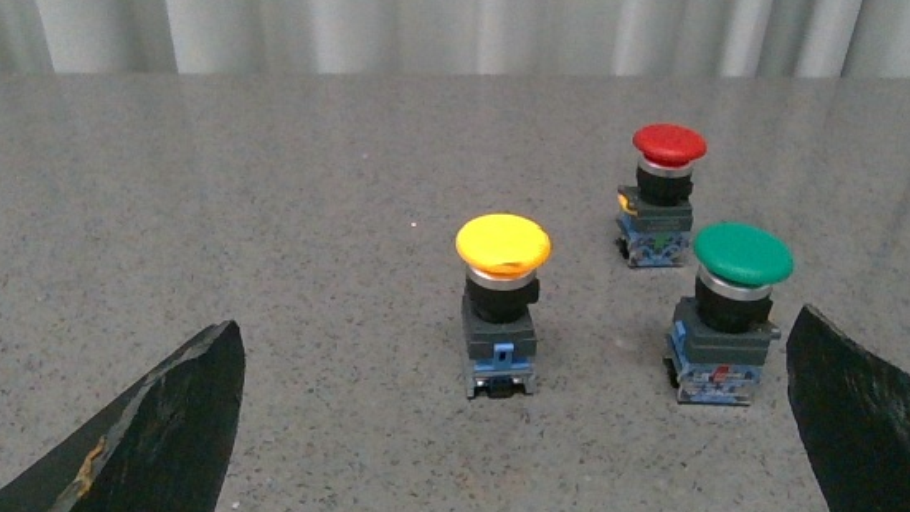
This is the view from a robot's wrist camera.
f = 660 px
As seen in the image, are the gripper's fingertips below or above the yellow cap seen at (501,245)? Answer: Below.
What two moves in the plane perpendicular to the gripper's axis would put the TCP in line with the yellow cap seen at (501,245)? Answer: Right 0.015 meters; down 0.082 meters.
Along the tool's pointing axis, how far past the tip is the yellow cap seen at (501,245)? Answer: Roughly 0.146 meters.
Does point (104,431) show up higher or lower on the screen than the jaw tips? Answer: Lower.
